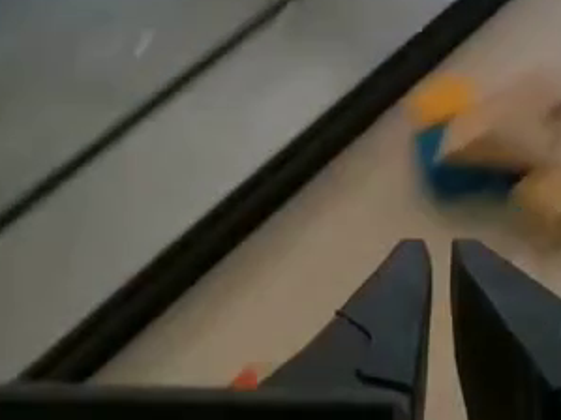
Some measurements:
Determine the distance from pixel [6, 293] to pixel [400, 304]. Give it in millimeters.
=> 1447
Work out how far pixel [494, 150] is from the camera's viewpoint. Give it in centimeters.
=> 29.2
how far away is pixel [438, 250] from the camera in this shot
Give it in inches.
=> 12.6
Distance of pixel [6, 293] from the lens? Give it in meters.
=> 1.390
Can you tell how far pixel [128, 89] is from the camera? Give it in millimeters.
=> 1694
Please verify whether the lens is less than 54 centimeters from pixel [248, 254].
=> Yes.
